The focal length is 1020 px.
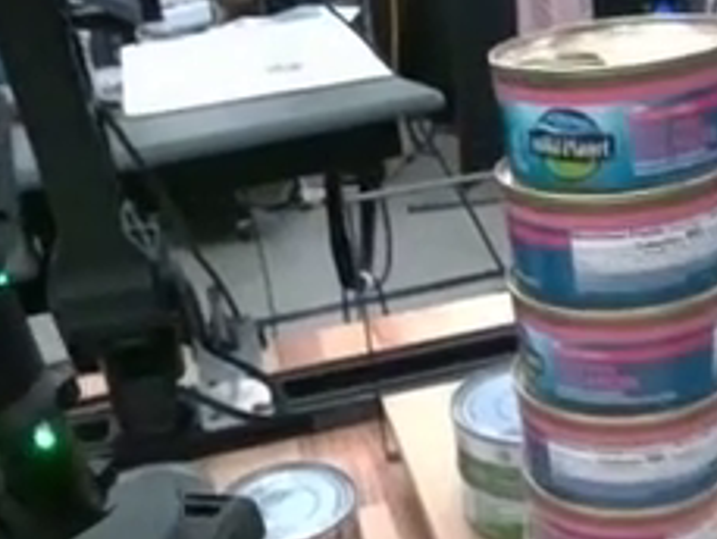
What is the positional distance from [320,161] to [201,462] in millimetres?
442

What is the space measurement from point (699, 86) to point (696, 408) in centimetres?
11.3

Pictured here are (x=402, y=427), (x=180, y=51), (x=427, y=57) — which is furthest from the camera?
(x=427, y=57)

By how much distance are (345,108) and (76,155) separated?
18.90 inches

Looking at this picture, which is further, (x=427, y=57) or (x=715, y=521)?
(x=427, y=57)

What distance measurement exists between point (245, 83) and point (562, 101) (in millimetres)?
872

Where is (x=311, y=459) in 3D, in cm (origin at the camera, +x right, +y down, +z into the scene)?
(-3.2, 13.0, 68.9)

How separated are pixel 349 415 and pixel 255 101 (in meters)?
0.478

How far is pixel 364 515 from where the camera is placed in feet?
2.037

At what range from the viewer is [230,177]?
1.050 m

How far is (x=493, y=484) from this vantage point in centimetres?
48.3

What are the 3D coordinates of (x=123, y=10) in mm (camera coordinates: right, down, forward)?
(-210, -230, 942)

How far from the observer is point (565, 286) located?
34.4 centimetres

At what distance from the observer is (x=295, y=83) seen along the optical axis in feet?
3.727

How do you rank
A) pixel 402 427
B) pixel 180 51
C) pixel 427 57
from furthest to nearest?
pixel 427 57, pixel 180 51, pixel 402 427

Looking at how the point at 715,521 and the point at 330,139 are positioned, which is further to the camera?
the point at 330,139

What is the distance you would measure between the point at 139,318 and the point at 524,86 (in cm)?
40.0

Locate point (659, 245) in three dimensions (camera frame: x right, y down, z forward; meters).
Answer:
(0.098, -0.007, 0.328)

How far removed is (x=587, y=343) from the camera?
348 millimetres

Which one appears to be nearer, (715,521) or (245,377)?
(715,521)

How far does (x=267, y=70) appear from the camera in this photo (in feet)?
3.923

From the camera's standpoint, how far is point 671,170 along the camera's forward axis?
32.0cm

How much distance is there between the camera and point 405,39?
385.1 cm
